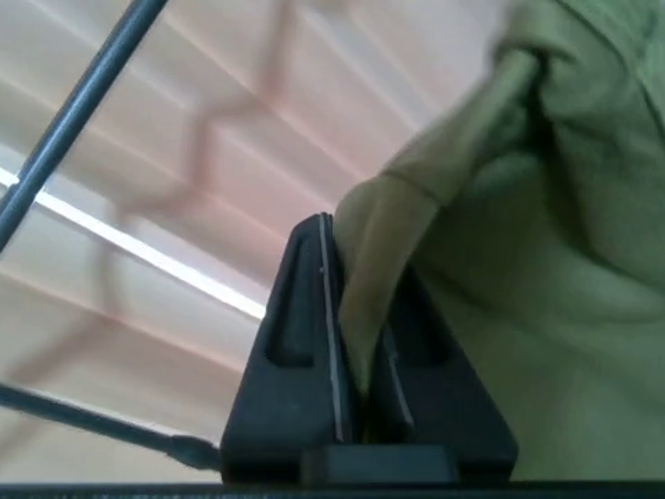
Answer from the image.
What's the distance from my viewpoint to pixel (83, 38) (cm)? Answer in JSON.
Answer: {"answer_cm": 46.8}
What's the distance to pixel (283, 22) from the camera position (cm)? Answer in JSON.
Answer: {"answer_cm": 58.2}
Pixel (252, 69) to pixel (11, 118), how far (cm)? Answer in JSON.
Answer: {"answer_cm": 29.6}
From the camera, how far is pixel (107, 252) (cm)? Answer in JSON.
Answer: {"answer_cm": 54.2}
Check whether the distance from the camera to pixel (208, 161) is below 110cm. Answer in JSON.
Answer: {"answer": true}
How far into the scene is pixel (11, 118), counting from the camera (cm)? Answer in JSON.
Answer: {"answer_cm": 46.6}
